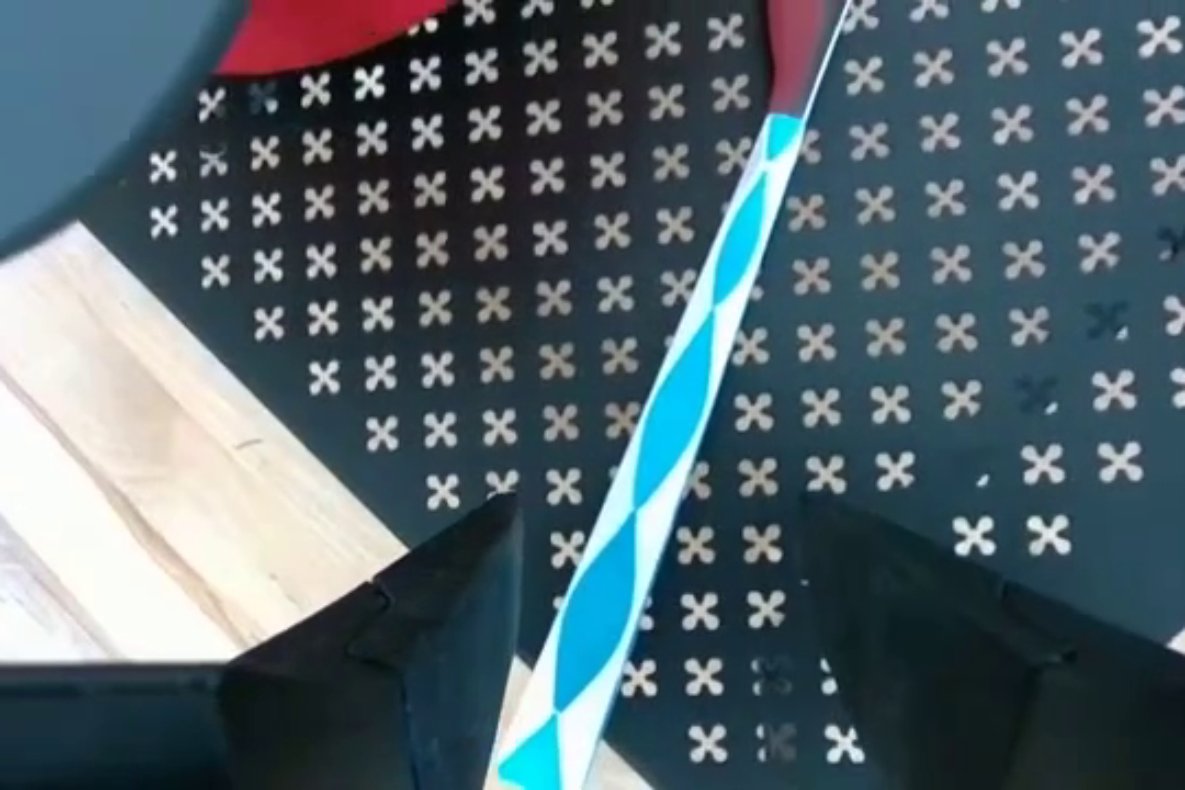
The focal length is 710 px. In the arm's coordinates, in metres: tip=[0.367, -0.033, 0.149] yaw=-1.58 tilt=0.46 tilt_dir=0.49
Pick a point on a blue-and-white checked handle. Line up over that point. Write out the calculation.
Blue-and-white checked handle: at (657, 466)
Going straight down, the gripper lands at: (665, 511)
Error right in the image ≈ -0.002 m
Error up in the image ≈ 0.008 m
Image right, in the arm's axes = (cos(yaw), sin(yaw)) = (cos(-1.58), sin(-1.58)) = (-0.009, -1.000)
Image up, in the arm's axes = (-sin(yaw), cos(yaw)) = (1.000, -0.009)
Move = error right × image right + error up × image up = -0.002 × (-0.009, -1.000) + 0.008 × (1.000, -0.009) = (0.008, 0.002) m
New position = tip + move = (0.367, -0.033) + (0.008, 0.002) = (0.375, -0.031) m
Distance to move = √(0.008² + 0.002²) = 0.008 m
Lined up already (within 0.02 m)? 0.008 < 0.02, so yes
